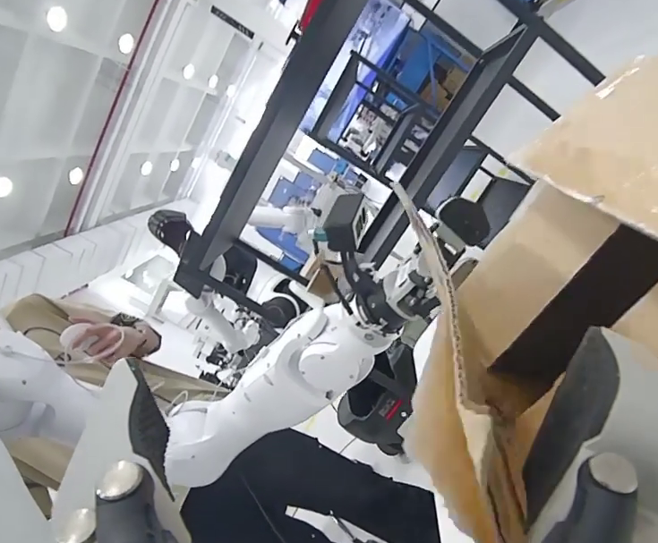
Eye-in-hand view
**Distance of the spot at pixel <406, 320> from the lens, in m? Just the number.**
0.457

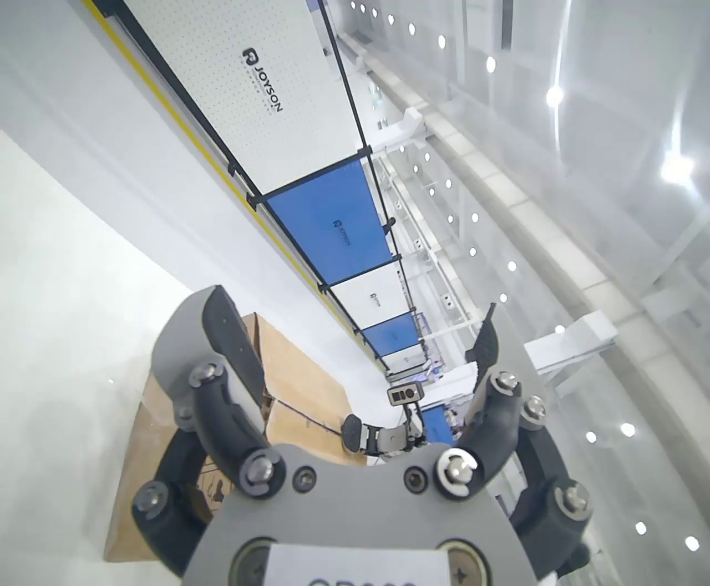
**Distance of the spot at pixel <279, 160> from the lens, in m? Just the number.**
2.190

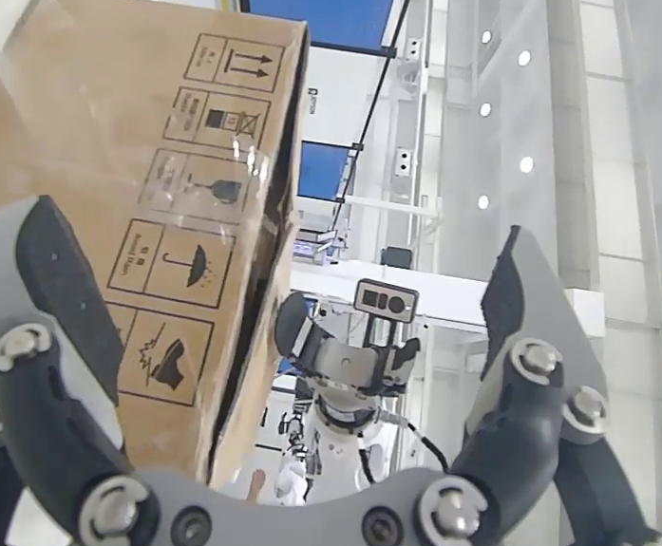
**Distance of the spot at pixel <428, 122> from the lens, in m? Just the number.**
8.078

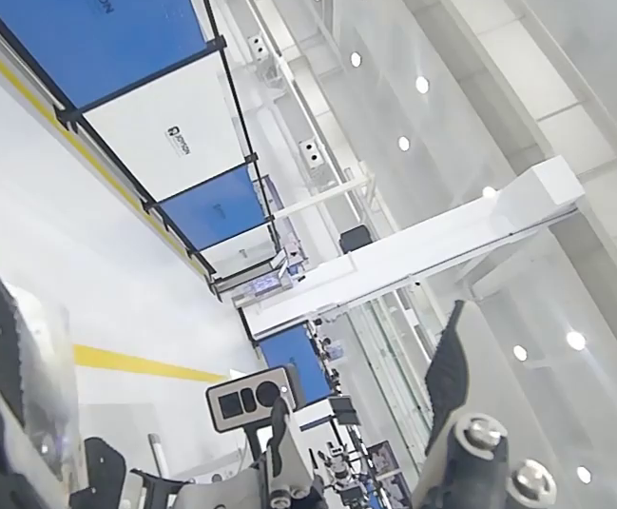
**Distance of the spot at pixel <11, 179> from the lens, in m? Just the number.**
1.874

